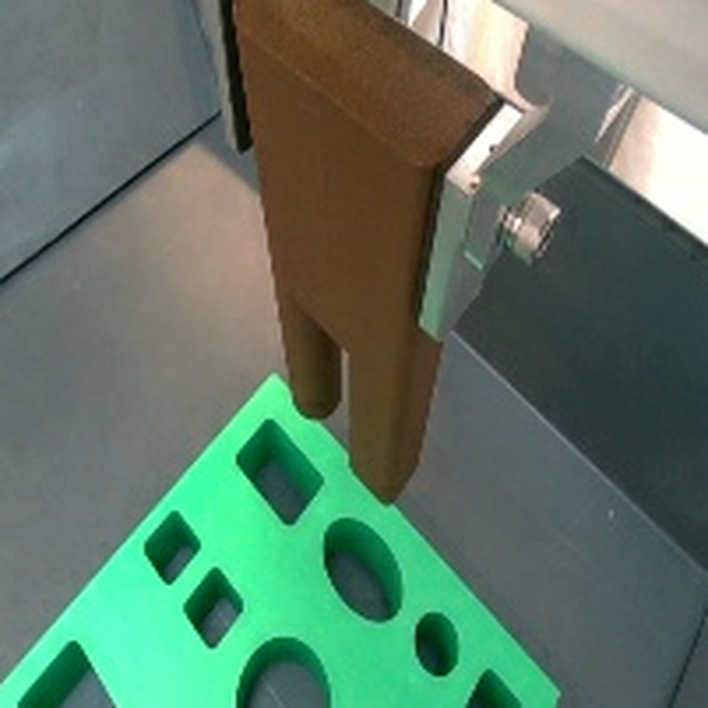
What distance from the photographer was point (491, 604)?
15.28 inches

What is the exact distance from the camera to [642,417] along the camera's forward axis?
0.392 metres

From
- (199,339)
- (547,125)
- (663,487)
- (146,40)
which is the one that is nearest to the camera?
(547,125)

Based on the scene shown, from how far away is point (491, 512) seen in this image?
16.38 inches

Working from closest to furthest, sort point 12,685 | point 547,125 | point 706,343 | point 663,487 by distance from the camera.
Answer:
point 547,125 → point 12,685 → point 706,343 → point 663,487

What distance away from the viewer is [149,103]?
1.723 ft

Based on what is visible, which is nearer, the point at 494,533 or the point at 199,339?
the point at 494,533

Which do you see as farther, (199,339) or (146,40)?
(146,40)

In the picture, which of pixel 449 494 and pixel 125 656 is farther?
pixel 449 494

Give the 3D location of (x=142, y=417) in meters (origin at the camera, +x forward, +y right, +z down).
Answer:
(0.421, -0.165, 0.037)

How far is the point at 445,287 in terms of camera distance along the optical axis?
12.3 centimetres

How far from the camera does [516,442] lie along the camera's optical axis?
44.4 cm

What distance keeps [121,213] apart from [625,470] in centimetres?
46.1

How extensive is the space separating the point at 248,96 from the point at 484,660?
0.916 ft

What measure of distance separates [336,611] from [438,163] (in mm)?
264

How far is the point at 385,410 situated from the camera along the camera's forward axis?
175 mm

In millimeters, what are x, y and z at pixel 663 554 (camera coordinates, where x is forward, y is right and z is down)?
(416, 222, 108)

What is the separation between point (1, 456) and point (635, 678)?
0.460 metres

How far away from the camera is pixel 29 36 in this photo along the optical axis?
443 mm

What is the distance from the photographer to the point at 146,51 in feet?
1.693

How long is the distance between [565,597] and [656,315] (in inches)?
6.16

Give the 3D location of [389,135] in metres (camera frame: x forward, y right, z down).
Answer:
(0.109, 0.007, -0.033)

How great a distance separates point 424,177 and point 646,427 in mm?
347
